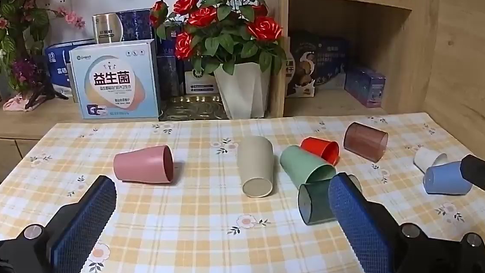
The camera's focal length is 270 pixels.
After trading the spots of the beige cup at pixel (254, 156) and the pink cup at pixel (147, 164), which way would the beige cup at pixel (254, 156) have moved in the picture, left or right? Answer in JSON.

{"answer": "left"}

Explaining to a person looking back at the camera: is the pink cup at pixel (147, 164) on their right or left relative to the beige cup at pixel (254, 156)? Answer in JSON.

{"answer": "right"}

